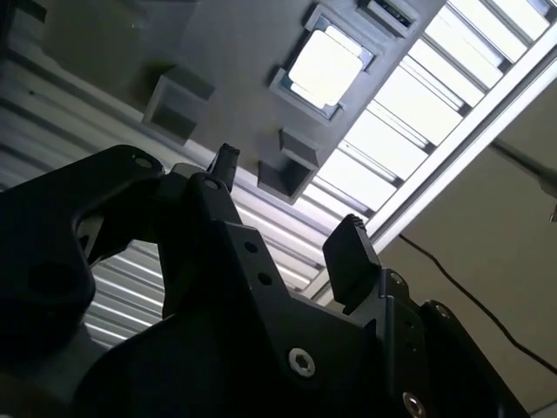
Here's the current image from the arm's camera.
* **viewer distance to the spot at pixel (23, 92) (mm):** 265
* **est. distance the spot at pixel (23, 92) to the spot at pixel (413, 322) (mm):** 316
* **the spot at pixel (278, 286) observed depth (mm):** 78
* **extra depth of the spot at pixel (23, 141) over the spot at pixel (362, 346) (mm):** 204
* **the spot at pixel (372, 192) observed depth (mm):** 320
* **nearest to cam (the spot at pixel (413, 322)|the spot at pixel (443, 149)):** spot at pixel (413, 322)
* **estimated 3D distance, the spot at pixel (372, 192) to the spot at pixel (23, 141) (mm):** 306
